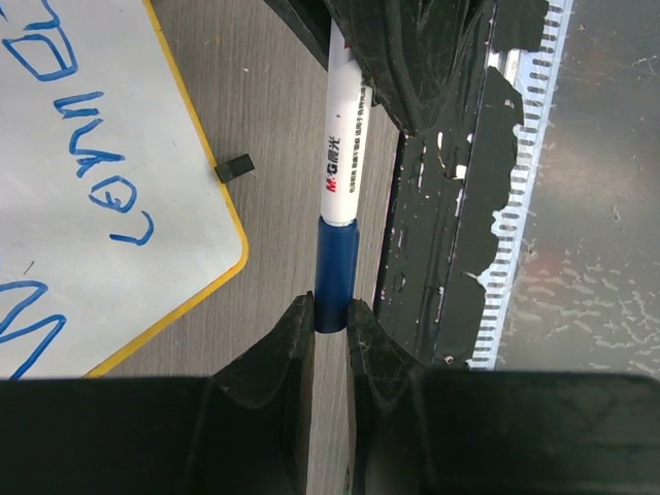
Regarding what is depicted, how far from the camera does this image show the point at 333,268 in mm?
128

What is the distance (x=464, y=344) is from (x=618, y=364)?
0.604 ft

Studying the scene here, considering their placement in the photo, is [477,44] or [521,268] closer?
[477,44]

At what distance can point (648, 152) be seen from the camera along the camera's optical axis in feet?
1.351

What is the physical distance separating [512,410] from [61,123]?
27.2 cm

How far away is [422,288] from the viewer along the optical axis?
40.6 cm

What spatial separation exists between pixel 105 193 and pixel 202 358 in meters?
0.184

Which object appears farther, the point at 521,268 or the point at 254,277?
the point at 521,268

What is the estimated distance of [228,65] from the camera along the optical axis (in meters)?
0.336

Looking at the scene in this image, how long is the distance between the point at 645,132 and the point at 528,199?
0.421 feet

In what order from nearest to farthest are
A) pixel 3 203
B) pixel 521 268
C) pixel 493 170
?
pixel 3 203 < pixel 493 170 < pixel 521 268

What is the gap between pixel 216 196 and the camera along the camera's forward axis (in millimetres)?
327

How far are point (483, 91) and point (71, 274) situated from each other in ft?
1.088

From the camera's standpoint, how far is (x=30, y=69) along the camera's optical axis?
0.751 feet

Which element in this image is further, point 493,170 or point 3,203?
point 493,170

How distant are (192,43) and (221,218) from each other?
130 mm

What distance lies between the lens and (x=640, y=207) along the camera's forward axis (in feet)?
1.391

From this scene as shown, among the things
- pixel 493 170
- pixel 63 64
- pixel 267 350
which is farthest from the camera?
pixel 493 170

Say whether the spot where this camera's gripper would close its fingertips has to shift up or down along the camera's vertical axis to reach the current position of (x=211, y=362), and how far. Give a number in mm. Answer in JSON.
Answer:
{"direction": "down", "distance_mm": 82}

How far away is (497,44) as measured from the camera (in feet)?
1.198

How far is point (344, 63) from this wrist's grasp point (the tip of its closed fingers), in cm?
8.0

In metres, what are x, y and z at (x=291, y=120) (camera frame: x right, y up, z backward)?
(-0.030, 0.101, -0.354)

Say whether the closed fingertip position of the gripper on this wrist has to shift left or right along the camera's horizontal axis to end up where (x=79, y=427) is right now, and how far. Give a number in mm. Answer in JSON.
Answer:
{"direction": "left", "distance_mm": 17}

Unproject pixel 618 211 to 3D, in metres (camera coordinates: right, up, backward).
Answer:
(0.276, 0.034, -0.421)

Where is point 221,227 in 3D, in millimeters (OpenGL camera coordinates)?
(-80, 15, -328)

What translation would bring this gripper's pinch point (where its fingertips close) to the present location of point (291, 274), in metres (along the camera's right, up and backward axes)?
(-0.032, -0.005, -0.234)

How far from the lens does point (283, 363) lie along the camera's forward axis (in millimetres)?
86
